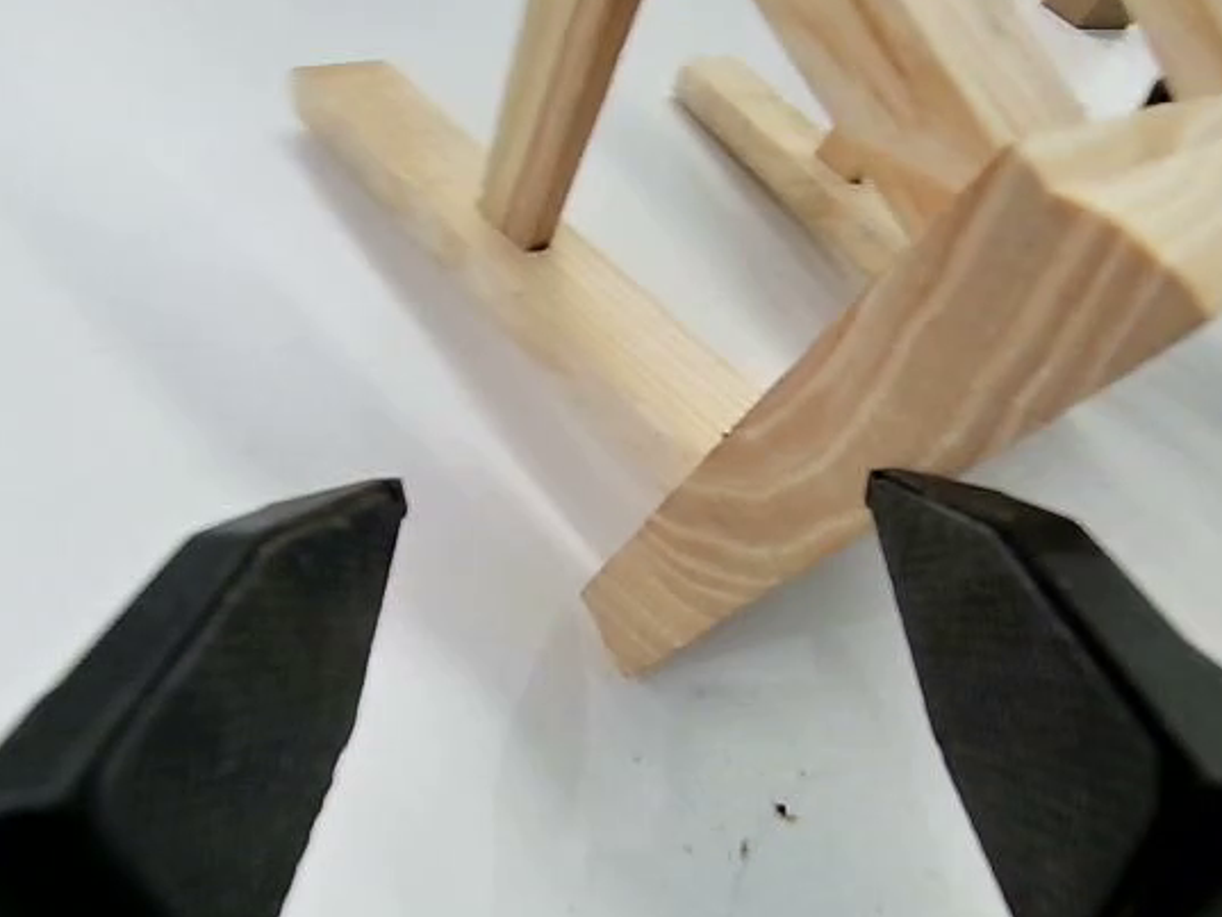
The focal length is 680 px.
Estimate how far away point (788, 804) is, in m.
0.188
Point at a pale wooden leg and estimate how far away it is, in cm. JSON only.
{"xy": [1102, 237], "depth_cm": 7.5}
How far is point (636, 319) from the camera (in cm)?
26.4
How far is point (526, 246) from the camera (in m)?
0.268
